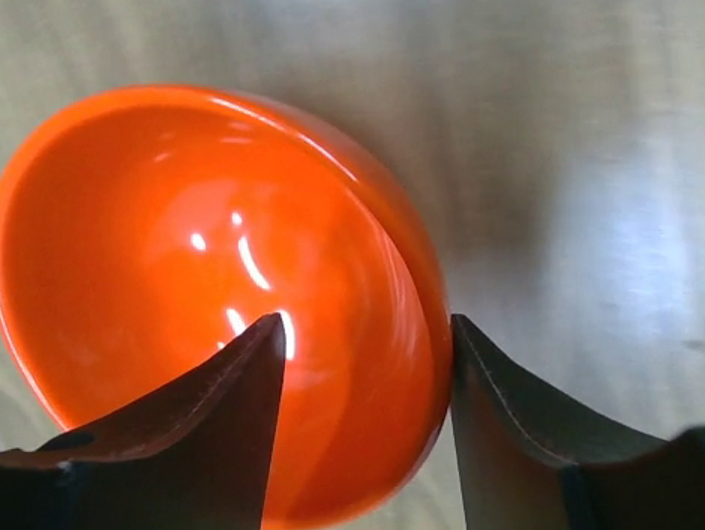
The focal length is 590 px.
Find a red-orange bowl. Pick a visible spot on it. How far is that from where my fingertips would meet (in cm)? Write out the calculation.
Where the fingertips would meet: at (362, 327), depth ≈ 14.9 cm
Red-orange bowl: at (164, 216), depth ≈ 15.8 cm
Forward = object depth − fingertip depth = 15.8 − 14.9 = 0.9 cm
Right of the fingertips ≈ -5.4 cm
Down from the fingertips ≈ -2.8 cm
Straight-line distance = √(forward² + right² + down²) = √(0.9² + (-5.4)² + (-2.8)²) = 6.1 cm
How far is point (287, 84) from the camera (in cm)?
16.3
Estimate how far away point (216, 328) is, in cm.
17.1
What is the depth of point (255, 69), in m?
0.163
